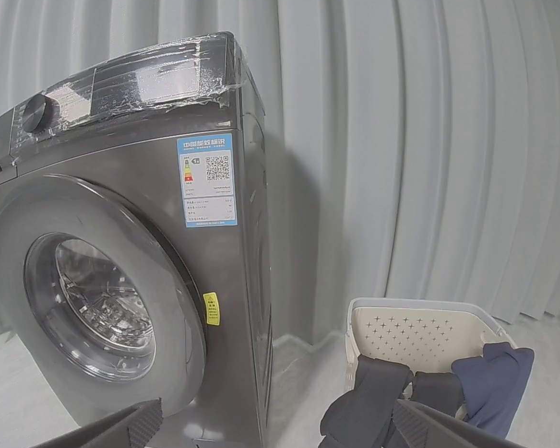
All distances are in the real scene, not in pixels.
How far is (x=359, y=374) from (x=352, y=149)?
713mm

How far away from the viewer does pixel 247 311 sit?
33.5 cm

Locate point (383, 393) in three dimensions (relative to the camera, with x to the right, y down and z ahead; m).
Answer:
(0.181, 0.279, 0.345)

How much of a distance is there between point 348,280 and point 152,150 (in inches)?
32.82

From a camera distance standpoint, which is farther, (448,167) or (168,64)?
(448,167)

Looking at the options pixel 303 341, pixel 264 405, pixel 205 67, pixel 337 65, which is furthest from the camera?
pixel 303 341

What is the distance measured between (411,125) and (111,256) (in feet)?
3.065

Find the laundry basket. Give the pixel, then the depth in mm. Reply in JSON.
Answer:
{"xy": [424, 332], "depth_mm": 581}

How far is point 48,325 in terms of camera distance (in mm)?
360

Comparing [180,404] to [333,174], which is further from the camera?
[333,174]

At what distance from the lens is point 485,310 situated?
888 millimetres

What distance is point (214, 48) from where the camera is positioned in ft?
0.852

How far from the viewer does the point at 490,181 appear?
847 millimetres

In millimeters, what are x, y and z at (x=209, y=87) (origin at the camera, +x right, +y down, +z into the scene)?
(-75, -154, 262)

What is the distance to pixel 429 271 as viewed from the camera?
2.969 feet

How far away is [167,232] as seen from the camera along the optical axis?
1.019 ft

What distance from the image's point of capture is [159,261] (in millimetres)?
277

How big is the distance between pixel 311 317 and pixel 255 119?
72.6 cm

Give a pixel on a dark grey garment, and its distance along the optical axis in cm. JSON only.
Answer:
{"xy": [363, 408], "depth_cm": 35.5}

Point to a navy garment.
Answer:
(497, 381)
